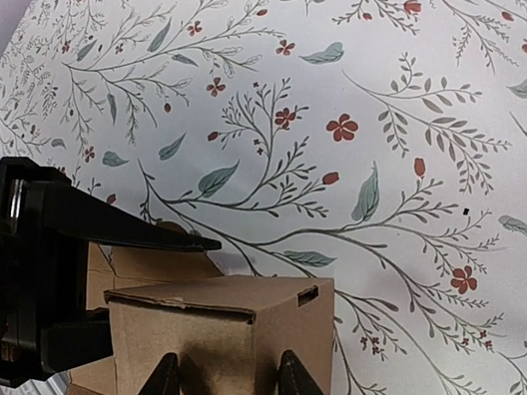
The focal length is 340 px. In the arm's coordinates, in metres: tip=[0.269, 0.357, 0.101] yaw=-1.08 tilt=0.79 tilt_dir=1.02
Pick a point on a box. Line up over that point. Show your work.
Box: pixel (228, 327)
Spot straight below the gripper: (227, 366)
Gap right in the picture ~ 0.005 m
Gap up in the picture ~ 0.014 m
Picture right, in the arm's axes = (cos(yaw), sin(yaw)) = (cos(-1.08), sin(-1.08)) = (0.471, -0.882)
Picture up, in the arm's axes = (-sin(yaw), cos(yaw)) = (0.882, 0.471)
Move = gap right * picture right + gap up * picture up = 0.005 * (0.471, -0.882) + 0.014 * (0.882, 0.471) = (0.015, 0.002) m
Goal = tip + move = (0.269, 0.357) + (0.015, 0.002) = (0.284, 0.359) m
Distance to move = sqrt(0.015**2 + 0.002**2) = 0.015 m
Lined up before the move (within 0.02 m)? 0.015 < 0.02, so yes
